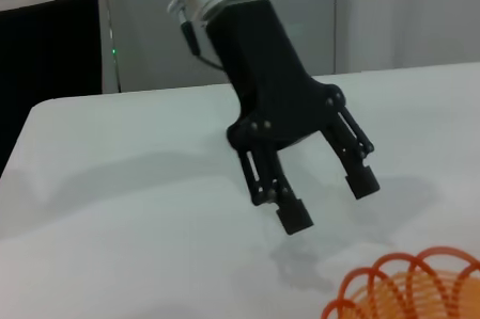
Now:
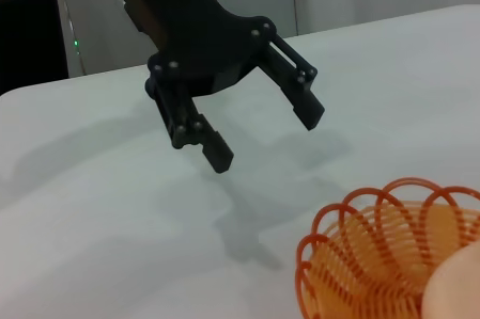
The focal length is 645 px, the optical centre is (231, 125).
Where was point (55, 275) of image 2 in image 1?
[72, 302]
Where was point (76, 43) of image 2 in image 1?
[114, 51]
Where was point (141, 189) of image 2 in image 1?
[167, 220]
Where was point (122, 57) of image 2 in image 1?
[157, 71]
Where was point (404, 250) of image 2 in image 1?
out of view
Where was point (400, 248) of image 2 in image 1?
out of view
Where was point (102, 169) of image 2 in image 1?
[129, 193]
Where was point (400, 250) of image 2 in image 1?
out of view
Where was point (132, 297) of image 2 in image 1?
out of view
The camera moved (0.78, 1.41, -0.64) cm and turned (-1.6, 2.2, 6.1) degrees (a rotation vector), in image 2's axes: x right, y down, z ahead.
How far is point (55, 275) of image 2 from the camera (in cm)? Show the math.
In image 1: (72, 302)
Lens distortion: small
Corrected for the turn = (72, 302) rotated by (1.6, -2.2, -6.1) degrees = (66, 302)
Disparity in y = 302 - 275 = 27 px
Pixels from centre = 302 - 125 = 177 px
Depth = (focal length * move down - pixels from centre * move ahead) / disparity = (645 * 1.41 - 177 * (-0.64)) / 27 = (909.45 - (-113.28)) / 27 = 1022.73 / 27 = 37.9 cm
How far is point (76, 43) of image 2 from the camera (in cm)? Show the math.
In image 1: (114, 51)
Lens distortion: small
Corrected for the turn = (114, 51) rotated by (1.6, -2.2, -6.1) degrees = (80, 46)
Disparity in x = 80 - 76 = 4 px, too small to triangulate
Depth: about 147.3 cm
